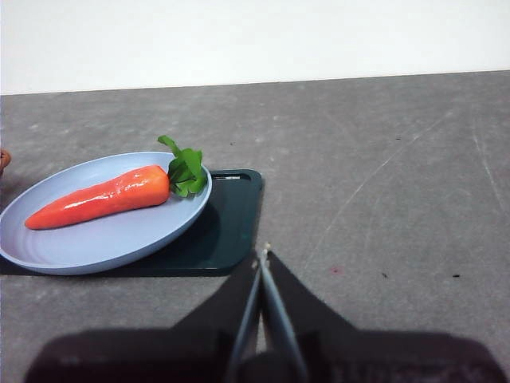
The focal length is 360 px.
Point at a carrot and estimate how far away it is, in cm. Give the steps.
Position in the image: (102, 197)
Edge pixels: (48, 204), (201, 157)
Span in the image = √((201 − 48)² + (204 − 157)²) = 160 px
True span ≈ 15.2 cm
Distance from the camera = focal length × true span ÷ span in the image = 360 × 15.2 ÷ 160 = 34.2 cm
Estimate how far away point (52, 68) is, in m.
0.76
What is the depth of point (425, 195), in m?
0.37
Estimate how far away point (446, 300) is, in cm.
26.0
